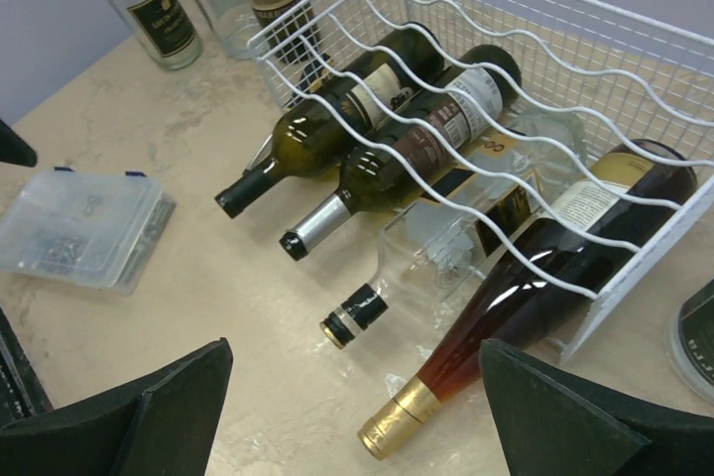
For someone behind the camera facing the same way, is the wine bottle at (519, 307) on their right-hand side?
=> Yes
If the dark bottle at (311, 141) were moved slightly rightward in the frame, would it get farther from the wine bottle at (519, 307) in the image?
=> No
